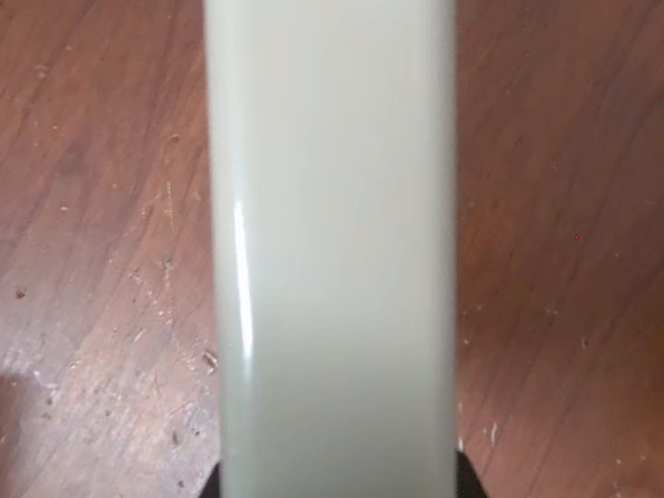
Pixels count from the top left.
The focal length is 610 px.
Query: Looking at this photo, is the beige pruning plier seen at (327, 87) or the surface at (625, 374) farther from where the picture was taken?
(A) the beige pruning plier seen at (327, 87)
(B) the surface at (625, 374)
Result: (B) the surface at (625, 374)
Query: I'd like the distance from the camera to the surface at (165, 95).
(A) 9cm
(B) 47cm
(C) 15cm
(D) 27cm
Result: (C) 15cm
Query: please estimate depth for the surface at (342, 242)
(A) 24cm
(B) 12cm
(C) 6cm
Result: (C) 6cm
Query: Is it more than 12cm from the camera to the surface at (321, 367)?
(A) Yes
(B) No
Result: (B) No
